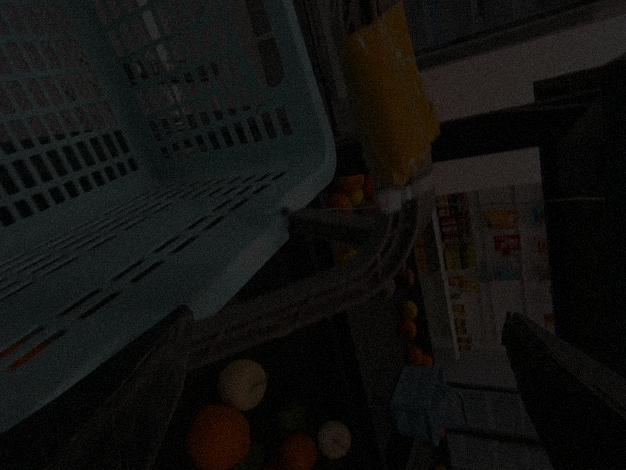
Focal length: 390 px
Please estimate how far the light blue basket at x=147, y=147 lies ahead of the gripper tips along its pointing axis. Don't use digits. Three hundred six millimetres.
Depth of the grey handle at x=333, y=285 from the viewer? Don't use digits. One hundred forty-five millimetres.
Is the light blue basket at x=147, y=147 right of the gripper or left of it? Left.
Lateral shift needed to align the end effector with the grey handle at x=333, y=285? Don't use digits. Left: one millimetre.
